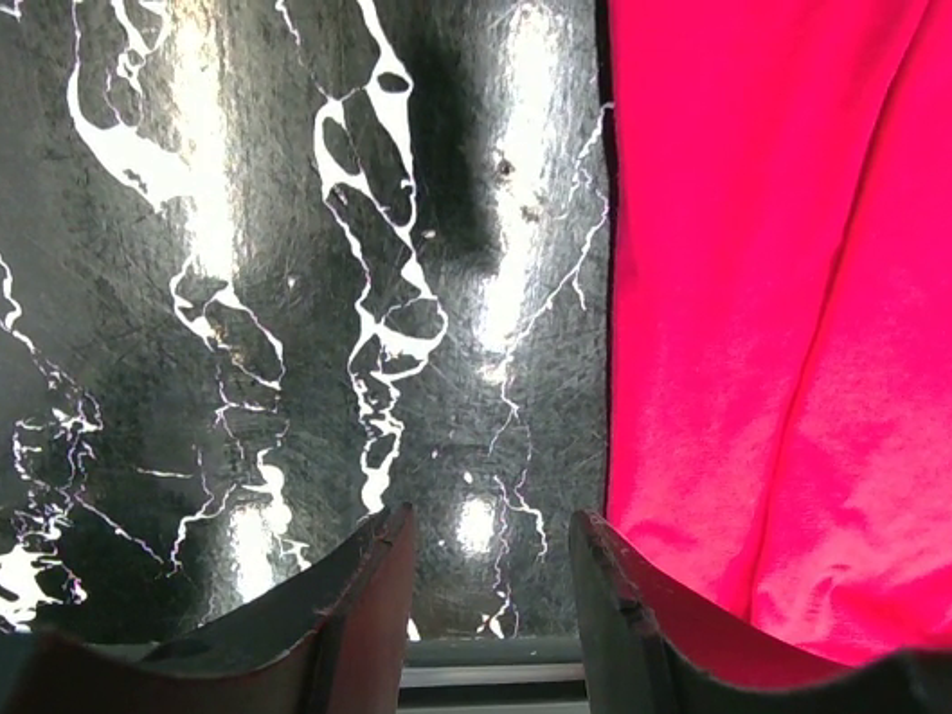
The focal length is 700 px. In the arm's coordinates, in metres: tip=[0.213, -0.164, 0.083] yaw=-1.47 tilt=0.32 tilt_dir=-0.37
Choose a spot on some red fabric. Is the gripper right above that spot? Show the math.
Red fabric: at (844, 349)
Where the gripper would land: (457, 365)
Offset right in the picture ≈ 0.119 m
Offset up in the picture ≈ 0.005 m
Picture right, in the arm's axes = (cos(yaw), sin(yaw)) = (cos(-1.47), sin(-1.47)) = (0.101, -0.995)
Picture up, in the arm's axes = (-sin(yaw), cos(yaw)) = (0.995, 0.101)
Move = offset right × picture right + offset up × picture up = 0.119 × (0.101, -0.995) + 0.005 × (0.995, 0.101) = (0.017, -0.118) m
Target = tip + move = (0.213, -0.164) + (0.017, -0.118) = (0.230, -0.282) m
Distance to move = √(0.017² + (-0.118)²) = 0.119 m
Lined up (within 0.02 m)? 0.119 ≥ 0.02, so no
